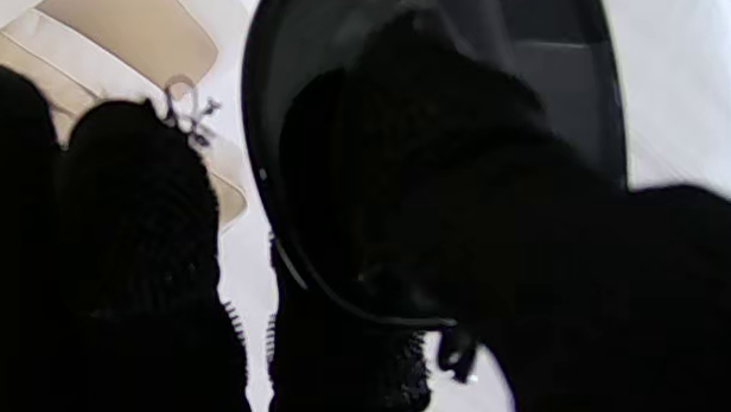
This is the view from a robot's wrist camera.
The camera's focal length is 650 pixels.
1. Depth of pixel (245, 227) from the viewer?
49.8 cm.
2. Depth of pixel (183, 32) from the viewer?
48.7 cm.
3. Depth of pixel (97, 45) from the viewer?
43.9 cm.
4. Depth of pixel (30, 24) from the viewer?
40.6 cm.
